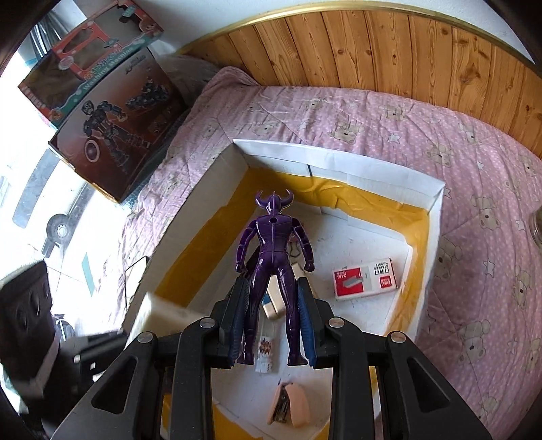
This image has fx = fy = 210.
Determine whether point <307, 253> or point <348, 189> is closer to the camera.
point <307, 253>
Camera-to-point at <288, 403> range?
roughly 16.4 centimetres
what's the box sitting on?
It's on a pink cloth with a faded floral pattern.
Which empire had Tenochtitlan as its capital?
Tenochtitlan was the capital of the Aztec Empire.
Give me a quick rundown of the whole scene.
A gripper with black fingers is holding a shiny purple humanoid figure over an open box. The box has a few small items in it, including a small red and white packet, and sits on a pink patterned cloth. There's a wood-panelled strip along the top and a dark printed box at the upper left.
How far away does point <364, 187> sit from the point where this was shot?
roughly 17.4 centimetres
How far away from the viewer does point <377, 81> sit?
roughly 33.9 centimetres
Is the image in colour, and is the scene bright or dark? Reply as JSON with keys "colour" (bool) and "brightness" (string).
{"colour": true, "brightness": "bright"}
